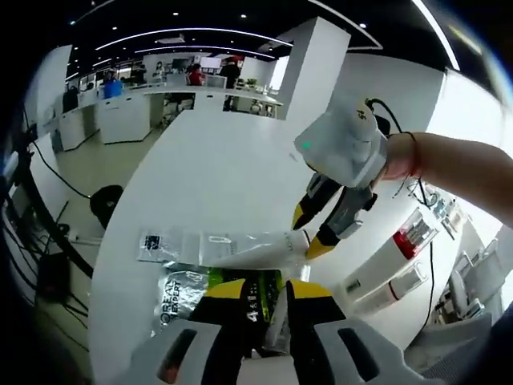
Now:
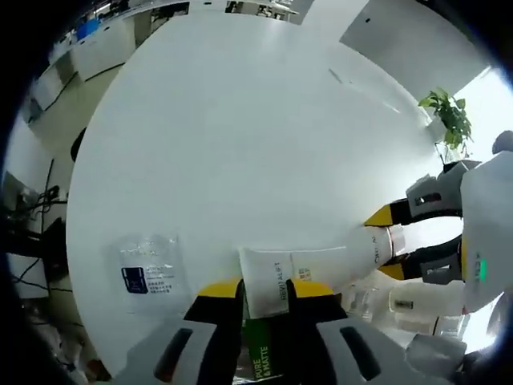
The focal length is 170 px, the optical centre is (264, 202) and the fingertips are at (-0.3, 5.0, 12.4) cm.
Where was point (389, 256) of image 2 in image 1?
[306, 245]
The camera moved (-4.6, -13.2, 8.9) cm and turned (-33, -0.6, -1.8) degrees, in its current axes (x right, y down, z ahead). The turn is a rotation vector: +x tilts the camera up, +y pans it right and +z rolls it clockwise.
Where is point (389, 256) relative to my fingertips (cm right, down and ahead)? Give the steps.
Same point in image 1: (306, 245)
Lens distortion: too large to triangulate
Depth ~ 13.4 cm
Right of the camera ~ 13.1 cm
Down from the camera ~ 5.6 cm
Offset = (right, down, depth) - fingertips = (13.1, 5.6, 13.4) - (-0.3, 5.0, 12.4) = (13.4, 0.6, 1.0) cm
Between the fingers? no
